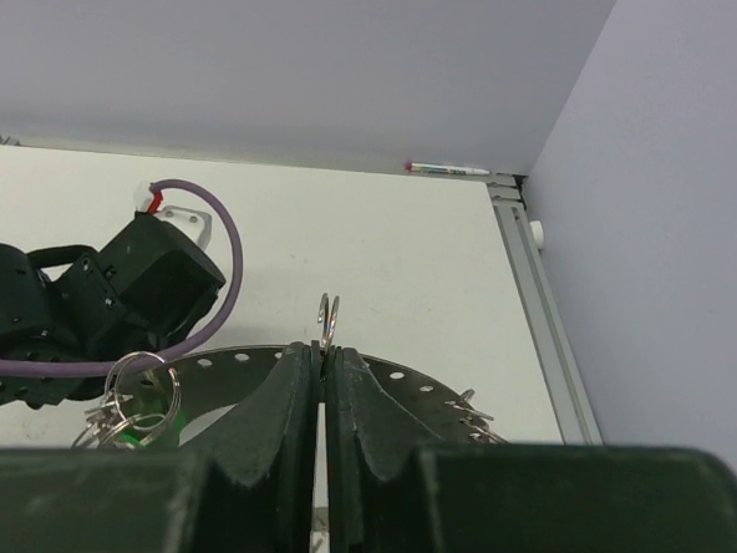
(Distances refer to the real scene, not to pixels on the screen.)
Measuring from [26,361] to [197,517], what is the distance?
0.278 meters

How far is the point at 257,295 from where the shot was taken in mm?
603

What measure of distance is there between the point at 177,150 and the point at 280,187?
6.64 inches

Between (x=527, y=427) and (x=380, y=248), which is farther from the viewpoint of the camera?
(x=380, y=248)

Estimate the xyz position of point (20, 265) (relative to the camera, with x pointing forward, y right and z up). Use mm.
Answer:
(280, -189, 6)

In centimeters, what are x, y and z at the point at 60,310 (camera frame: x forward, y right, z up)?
(29.4, -17.5, -1.9)

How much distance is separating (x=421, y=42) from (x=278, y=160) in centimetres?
25.6

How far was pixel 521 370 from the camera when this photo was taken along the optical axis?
0.599 metres

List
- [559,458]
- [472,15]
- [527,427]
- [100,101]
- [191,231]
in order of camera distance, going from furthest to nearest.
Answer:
[100,101] > [472,15] > [527,427] > [191,231] > [559,458]

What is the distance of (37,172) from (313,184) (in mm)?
359

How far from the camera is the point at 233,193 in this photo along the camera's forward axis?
704 millimetres

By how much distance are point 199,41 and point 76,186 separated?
24.0 cm

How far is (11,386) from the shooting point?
26.0 centimetres

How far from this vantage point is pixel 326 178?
0.754 metres

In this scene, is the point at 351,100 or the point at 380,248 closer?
the point at 380,248

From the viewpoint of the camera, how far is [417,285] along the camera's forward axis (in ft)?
2.143

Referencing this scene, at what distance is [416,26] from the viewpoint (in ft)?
2.151

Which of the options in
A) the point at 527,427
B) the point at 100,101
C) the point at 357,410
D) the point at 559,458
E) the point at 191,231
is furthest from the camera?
the point at 100,101

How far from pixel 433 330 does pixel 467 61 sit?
1.142ft

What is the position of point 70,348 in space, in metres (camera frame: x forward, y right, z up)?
(0.284, -0.164, -0.039)

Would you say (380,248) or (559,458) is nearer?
(559,458)

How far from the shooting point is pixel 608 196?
0.642 metres

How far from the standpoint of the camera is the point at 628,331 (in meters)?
0.591
